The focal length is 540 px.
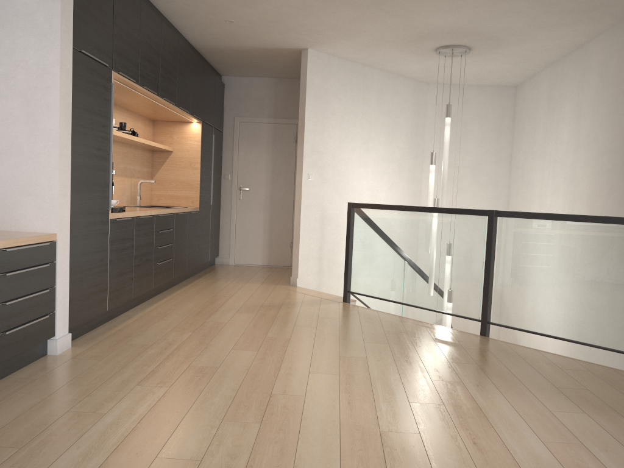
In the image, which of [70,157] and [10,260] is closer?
[10,260]

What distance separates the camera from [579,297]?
376cm

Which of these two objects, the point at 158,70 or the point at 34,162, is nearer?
the point at 34,162

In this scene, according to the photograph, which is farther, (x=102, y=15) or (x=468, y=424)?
(x=102, y=15)

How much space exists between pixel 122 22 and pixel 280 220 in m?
4.11

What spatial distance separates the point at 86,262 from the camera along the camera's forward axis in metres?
3.68

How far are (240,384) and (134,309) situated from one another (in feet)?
6.75

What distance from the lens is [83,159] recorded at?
3.57m

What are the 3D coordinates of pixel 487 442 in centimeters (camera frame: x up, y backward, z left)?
(-92, -238, -77)

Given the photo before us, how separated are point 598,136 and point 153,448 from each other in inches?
187

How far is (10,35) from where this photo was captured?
321 cm

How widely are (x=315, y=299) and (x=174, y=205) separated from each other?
7.54 feet

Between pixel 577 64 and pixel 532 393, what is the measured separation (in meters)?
3.98

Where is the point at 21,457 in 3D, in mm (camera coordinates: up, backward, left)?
(-852, -2056, 1107)

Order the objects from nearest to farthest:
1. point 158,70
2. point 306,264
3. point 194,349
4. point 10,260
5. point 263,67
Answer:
point 10,260
point 194,349
point 158,70
point 306,264
point 263,67

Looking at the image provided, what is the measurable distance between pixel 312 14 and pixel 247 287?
2.92 m

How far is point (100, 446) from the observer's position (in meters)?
2.17

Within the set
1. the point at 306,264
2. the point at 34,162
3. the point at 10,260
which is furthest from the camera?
the point at 306,264

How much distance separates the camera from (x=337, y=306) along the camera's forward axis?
5.21 metres

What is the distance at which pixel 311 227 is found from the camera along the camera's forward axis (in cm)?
632

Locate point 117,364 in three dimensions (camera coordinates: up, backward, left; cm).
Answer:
(-77, -319, 115)

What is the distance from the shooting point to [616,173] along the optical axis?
4.69m

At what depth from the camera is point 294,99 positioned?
769 cm
